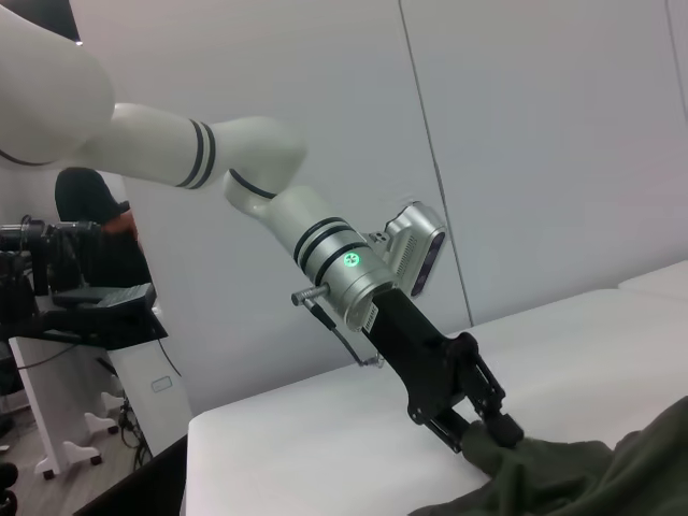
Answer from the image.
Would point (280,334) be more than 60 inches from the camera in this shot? no
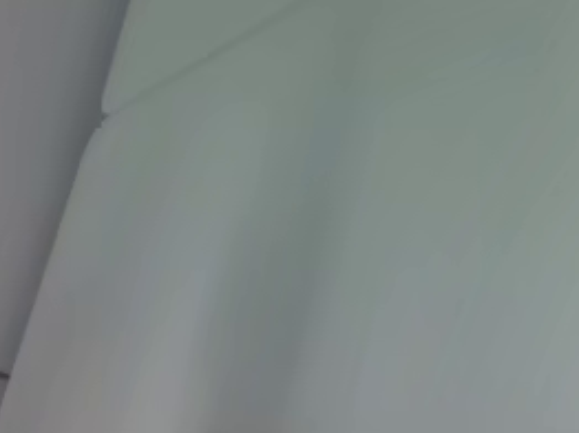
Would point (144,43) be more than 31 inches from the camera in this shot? yes
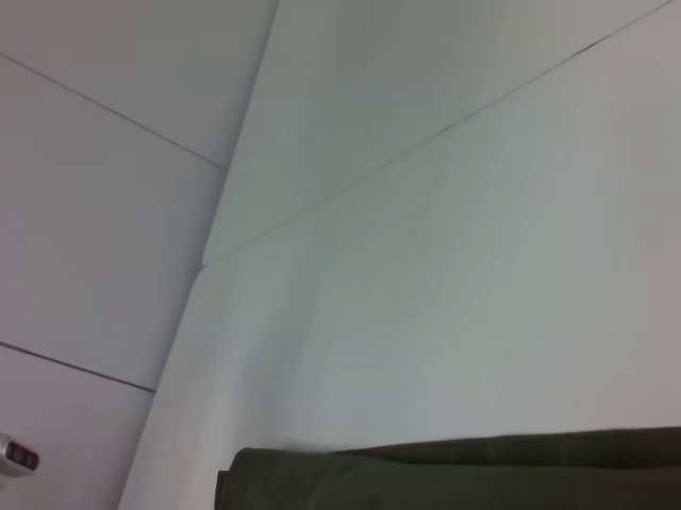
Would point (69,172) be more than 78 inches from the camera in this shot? no
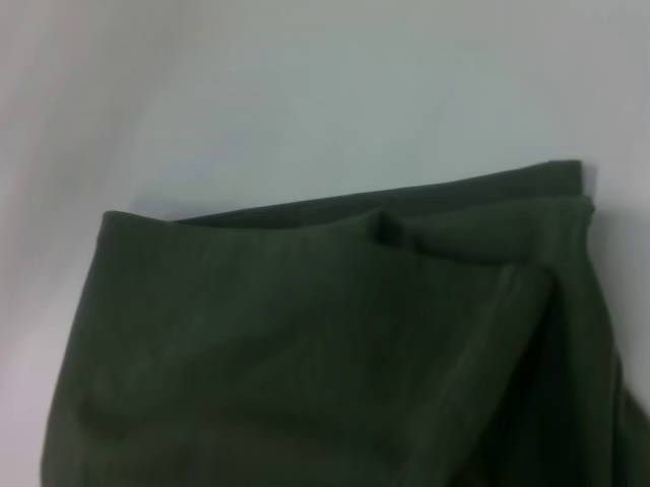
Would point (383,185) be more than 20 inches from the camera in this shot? no
